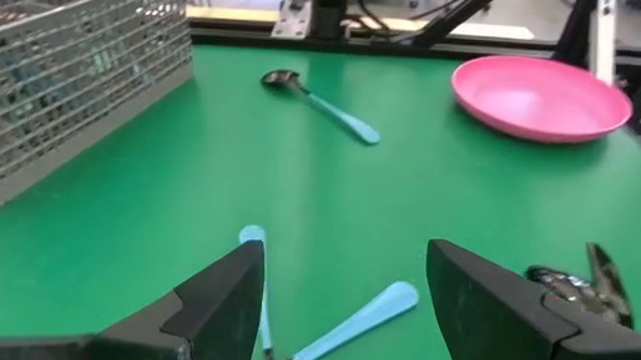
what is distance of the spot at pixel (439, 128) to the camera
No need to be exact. approximately 0.45 m
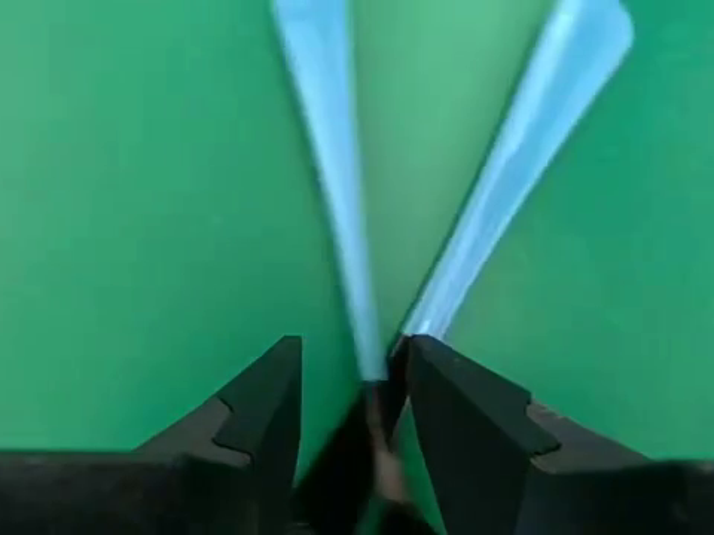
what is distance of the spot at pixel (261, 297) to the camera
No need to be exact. approximately 0.12 m
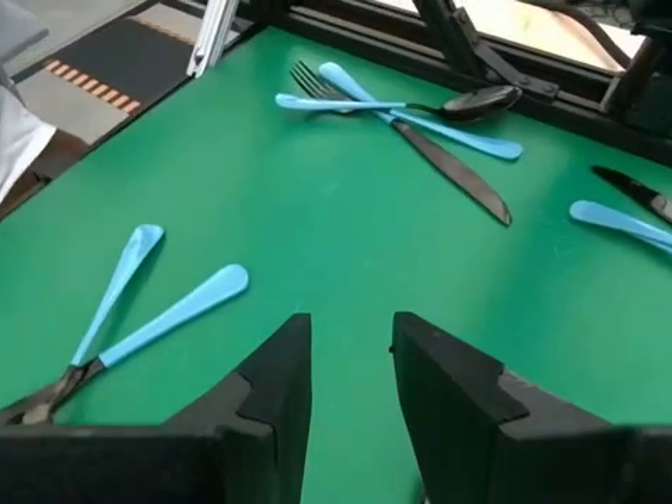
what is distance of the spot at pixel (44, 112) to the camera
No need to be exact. approximately 1.59 m
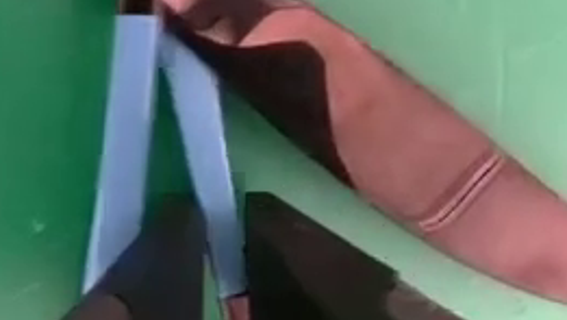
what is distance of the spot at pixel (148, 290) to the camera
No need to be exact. approximately 0.07 m
